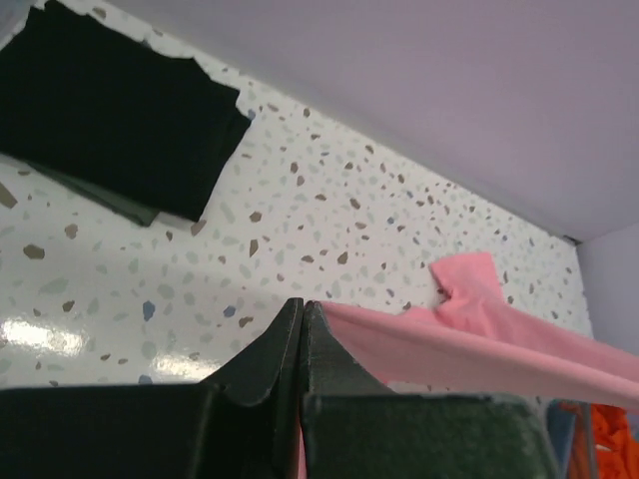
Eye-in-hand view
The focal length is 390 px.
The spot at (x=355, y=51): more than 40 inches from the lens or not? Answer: No.
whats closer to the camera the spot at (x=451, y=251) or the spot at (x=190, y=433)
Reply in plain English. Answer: The spot at (x=190, y=433) is closest.
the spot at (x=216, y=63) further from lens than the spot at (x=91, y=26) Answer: Yes.
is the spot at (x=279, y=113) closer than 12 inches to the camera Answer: No.
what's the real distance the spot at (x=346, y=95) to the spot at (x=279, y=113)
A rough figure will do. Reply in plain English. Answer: Around 5 inches, point to point.
